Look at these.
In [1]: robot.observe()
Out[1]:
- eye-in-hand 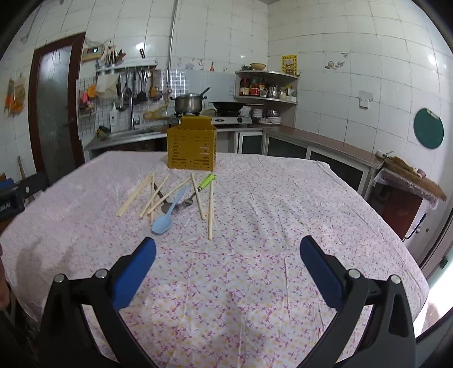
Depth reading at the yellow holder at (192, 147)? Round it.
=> Approximately 0.53 metres.
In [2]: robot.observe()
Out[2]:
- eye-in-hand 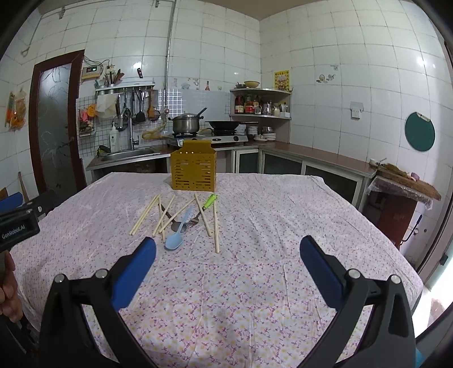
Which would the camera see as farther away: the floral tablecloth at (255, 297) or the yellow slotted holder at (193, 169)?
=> That would be the yellow slotted holder.
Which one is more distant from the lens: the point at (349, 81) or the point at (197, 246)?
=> The point at (349, 81) is the more distant one.
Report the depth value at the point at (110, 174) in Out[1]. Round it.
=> Roughly 0.49 metres from the viewpoint.
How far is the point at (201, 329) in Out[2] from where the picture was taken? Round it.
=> Maybe 0.17 metres.
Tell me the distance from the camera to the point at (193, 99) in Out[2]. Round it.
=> Looks like 1.74 metres.
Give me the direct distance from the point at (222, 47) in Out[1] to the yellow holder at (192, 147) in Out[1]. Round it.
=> About 1.82 metres apart.
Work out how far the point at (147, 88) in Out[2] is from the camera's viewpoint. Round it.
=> Its depth is about 1.37 metres.
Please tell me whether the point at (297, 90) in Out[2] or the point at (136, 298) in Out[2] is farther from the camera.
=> The point at (297, 90) in Out[2] is more distant.
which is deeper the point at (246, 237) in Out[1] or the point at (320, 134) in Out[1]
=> I'd go with the point at (320, 134) in Out[1].
